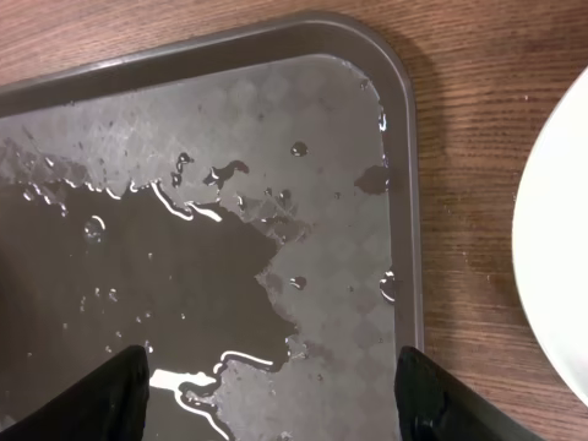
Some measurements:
### Report the depth value at the surface at column 273, row 202.
A: 8.1 cm
B: 20.3 cm
C: 12.9 cm
B

### Guess how far the surface at column 316, row 298 is from the lens.
A: 20.3 cm
B: 42.0 cm
C: 9.8 cm
D: 86.8 cm
A

### Is the surface at column 507, row 376 nearer the camera than the surface at column 165, row 179 is?
A: Yes
B: No
A

### In this picture, how far from the camera is the surface at column 233, row 419?
A: 22.8 cm
B: 13.1 cm
A

### What is the distance between the camera and the surface at column 59, row 70?
A: 5.5 cm
B: 23.7 cm
C: 11.4 cm
B

### What depth would a depth sensor at the camera report for the surface at column 172, row 376?
A: 37.2 cm
B: 15.2 cm
C: 23.8 cm
C

### Please compute the straight-line distance between the surface at column 507, row 376 and the surface at column 165, row 179.
A: 9.1 cm
B: 42.0 cm
C: 90.0 cm
D: 19.6 cm
D

### Based on this photo, what's the distance between the surface at column 233, row 419 and the surface at column 59, row 70?
A: 23.6 cm
B: 47.9 cm
A

